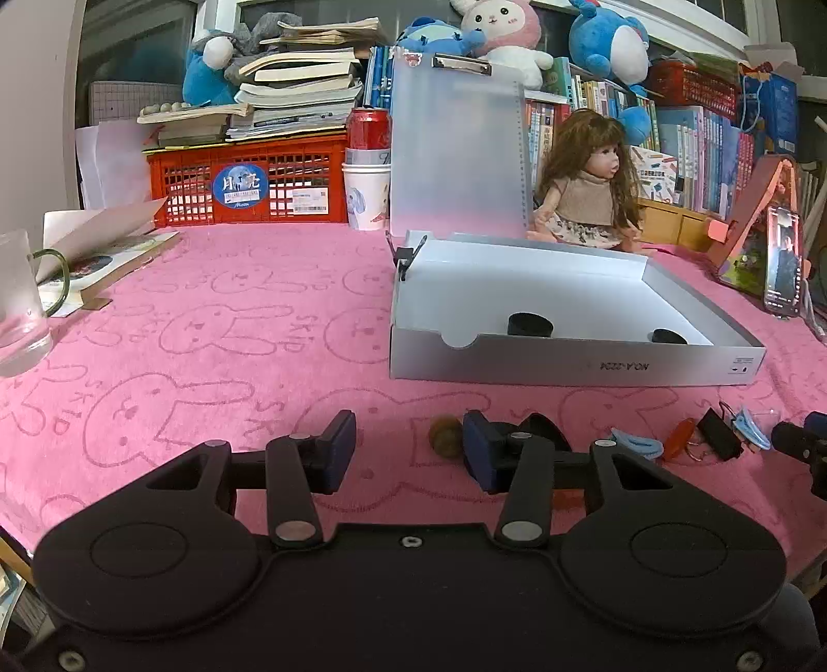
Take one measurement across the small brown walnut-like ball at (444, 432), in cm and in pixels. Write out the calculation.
Real size ≈ 2.0 cm
Edge pixels: (444, 415), (446, 458)
Size in pixels = √((446 − 444)² + (458 − 415)²) = 43 px
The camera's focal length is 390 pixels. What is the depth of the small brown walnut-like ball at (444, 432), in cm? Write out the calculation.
Depth = focal length × real size / size in pixels = 390 × 2.0 / 43 = 18.1 cm
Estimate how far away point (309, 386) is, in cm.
21.5
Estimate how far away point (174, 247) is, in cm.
45.4
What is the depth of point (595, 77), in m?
0.562
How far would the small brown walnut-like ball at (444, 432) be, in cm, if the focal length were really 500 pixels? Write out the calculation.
Depth = focal length × real size / size in pixels = 500 × 2.0 / 43 = 23.3 cm
